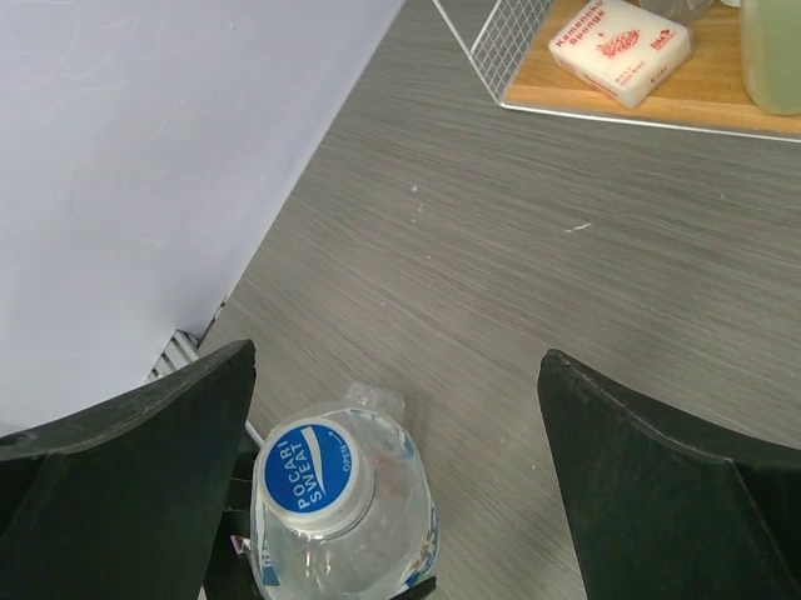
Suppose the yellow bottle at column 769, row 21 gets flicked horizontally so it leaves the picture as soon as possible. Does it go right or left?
Right
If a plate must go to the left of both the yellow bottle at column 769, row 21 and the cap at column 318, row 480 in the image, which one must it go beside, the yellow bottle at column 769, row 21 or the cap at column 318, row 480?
The cap
